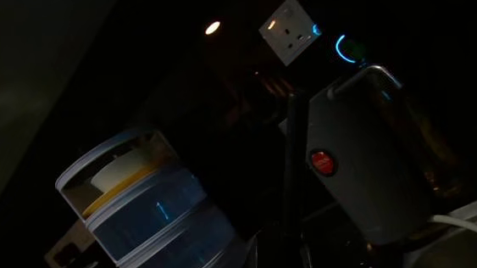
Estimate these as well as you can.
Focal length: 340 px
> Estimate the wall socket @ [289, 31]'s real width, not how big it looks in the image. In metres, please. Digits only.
0.079
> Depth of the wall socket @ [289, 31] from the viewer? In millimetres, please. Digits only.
575
